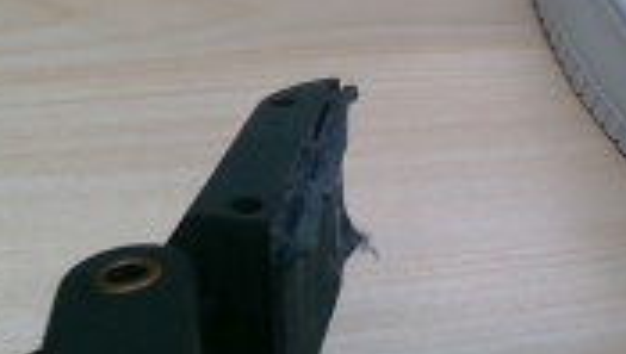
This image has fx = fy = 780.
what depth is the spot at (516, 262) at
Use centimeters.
15.4 centimeters
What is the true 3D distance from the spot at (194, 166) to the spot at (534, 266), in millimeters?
72 millimeters
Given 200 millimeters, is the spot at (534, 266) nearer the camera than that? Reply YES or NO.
YES
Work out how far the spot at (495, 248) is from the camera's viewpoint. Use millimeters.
157 millimeters
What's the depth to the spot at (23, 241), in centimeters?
15.2 centimeters
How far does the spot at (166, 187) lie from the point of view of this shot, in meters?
0.162 meters
